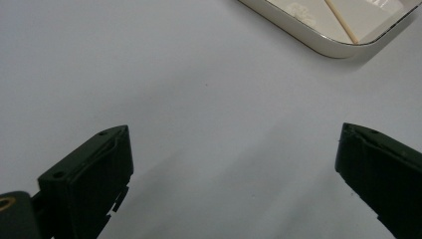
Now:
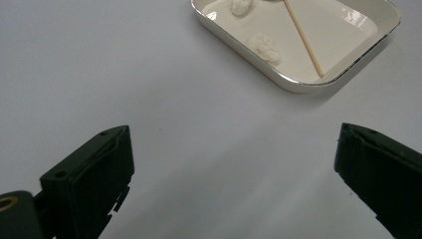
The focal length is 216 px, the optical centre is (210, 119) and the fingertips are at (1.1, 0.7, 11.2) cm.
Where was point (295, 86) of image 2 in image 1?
[335, 46]
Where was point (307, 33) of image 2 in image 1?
[337, 7]
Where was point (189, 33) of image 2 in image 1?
[223, 7]
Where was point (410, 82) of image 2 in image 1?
out of view
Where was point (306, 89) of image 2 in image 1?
[344, 49]
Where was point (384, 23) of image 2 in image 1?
[408, 0]
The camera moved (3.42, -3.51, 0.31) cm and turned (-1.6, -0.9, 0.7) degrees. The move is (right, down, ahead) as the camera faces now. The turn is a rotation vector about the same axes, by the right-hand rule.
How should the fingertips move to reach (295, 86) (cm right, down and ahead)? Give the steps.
In image 1: (335, 46)
Lens distortion: small
With the camera's turn undone = (335, 46) rotated by (1.6, 0.9, -0.7) degrees = (340, 37)
Parallax in y = 37 - 86 = -49 px
Pixels from centre = 37 - 119 = -82 px
Depth = (focal length * move down - pixels from centre * move ahead) / parallax = (216 * (-3.51) - (-82) * 0.31) / (-49) = (-758.16 - (-25.42)) / (-49) = -732.74 / (-49) = 15.0 cm
Right of the camera = (x - centre x) * depth / focal length = (295 - 210) * 15.0 / 216 = 5.9 cm
Down from the camera = (y - centre y) * depth / focal length = (86 - 119) * 15.0 / 216 = -2.3 cm
Offset = (right, down, depth) - fingertips = (5.9, -2.3, 15.0) - (1.1, 0.7, 11.2) = (4.8, -3.0, 3.8) cm
Would the fingertips close on that exact spot? no
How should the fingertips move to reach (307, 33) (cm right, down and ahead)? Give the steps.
In image 1: (337, 7)
Lens distortion: small
With the camera's turn undone = (337, 7) rotated by (1.6, 0.9, -0.7) degrees = (342, -3)
Parallax in y = -3 - 33 = -36 px
Pixels from centre = -3 - 119 = -122 px
Depth = (focal length * move down - pixels from centre * move ahead) / parallax = (216 * (-3.51) - (-122) * 0.31) / (-36) = (-758.16 - (-37.82)) / (-36) = -720.34 / (-36) = 20.0 cm
Right of the camera = (x - centre x) * depth / focal length = (307 - 210) * 20.0 / 216 = 9.0 cm
Down from the camera = (y - centre y) * depth / focal length = (33 - 119) * 20.0 / 216 = -8.0 cm
Offset = (right, down, depth) - fingertips = (9.0, -8.0, 20.0) - (1.1, 0.7, 11.2) = (7.9, -8.7, 8.8) cm
Would the fingertips close on that exact spot? no
